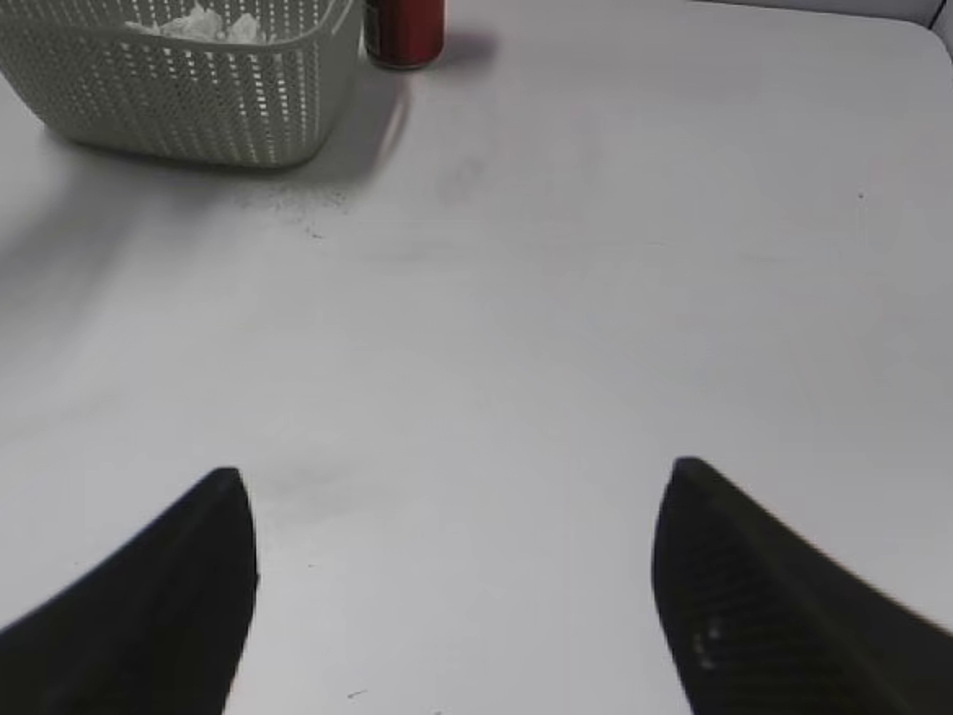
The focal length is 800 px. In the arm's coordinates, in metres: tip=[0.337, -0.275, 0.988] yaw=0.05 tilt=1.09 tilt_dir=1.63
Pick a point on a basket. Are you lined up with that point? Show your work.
Basket: at (188, 92)
Where the gripper would land if it went straight down: below the image
Error right in the image ≈ -0.136 m
Error up in the image ≈ 0.308 m
Image right, in the arm's axes = (cos(yaw), sin(yaw)) = (cos(0.05), sin(0.05)) = (0.999, 0.050)
Image up, in the arm's axes = (-sin(yaw), cos(yaw)) = (-0.050, 0.999)
Move = error right * image right + error up * image up = -0.136 * (0.999, 0.050) + 0.308 * (-0.050, 0.999) = (-0.151, 0.301) m
Goal = tip + move = (0.337, -0.275) + (-0.151, 0.301) = (0.186, 0.026) m
Length of the move = sqrt((-0.151)^2 + 0.301^2) = 0.337 m
Lined up (within 0.02 m)? 0.337 >= 0.02, so no
